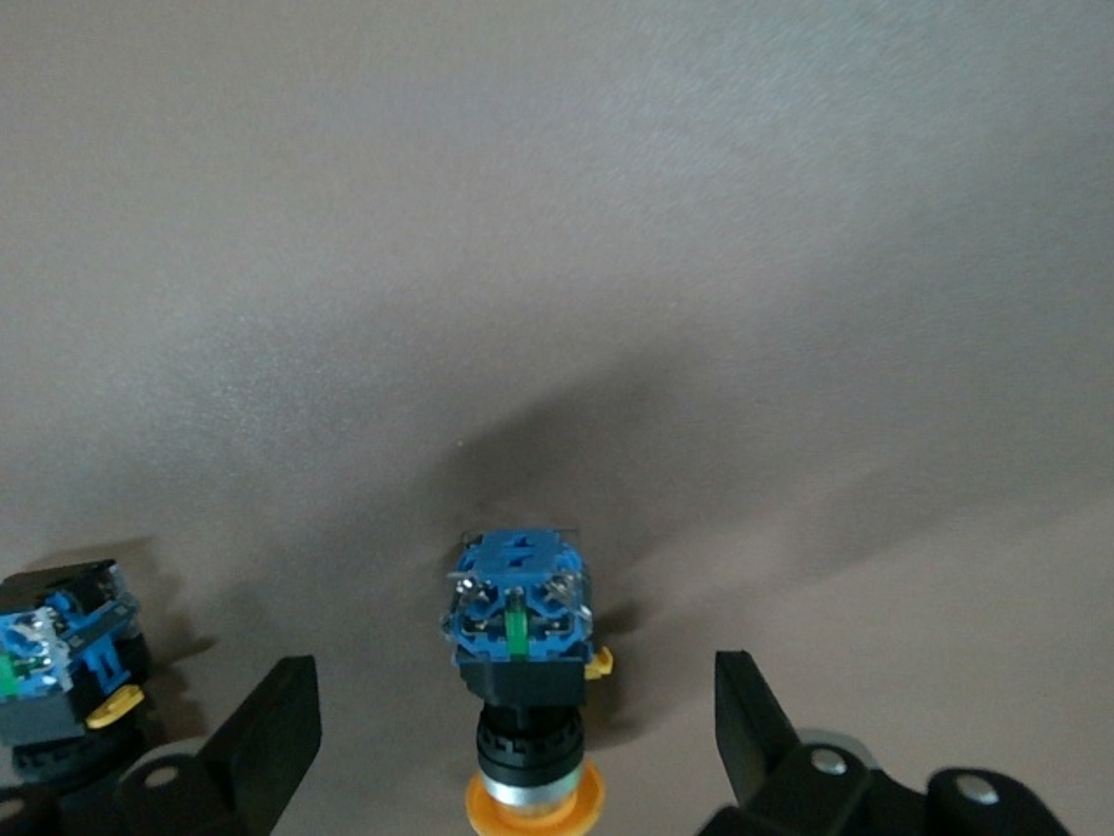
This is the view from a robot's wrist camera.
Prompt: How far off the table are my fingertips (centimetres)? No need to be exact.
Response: About 3 cm

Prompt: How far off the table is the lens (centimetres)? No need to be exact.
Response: About 17 cm

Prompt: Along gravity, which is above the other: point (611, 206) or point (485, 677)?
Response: Point (485, 677)

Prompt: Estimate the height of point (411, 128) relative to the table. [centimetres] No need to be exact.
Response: About 0 cm

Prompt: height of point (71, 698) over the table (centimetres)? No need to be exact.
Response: About 3 cm

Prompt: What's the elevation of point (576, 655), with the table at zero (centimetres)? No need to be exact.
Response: About 3 cm

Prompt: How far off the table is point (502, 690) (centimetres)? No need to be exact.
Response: About 3 cm

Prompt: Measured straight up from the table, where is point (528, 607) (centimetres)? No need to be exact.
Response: About 3 cm

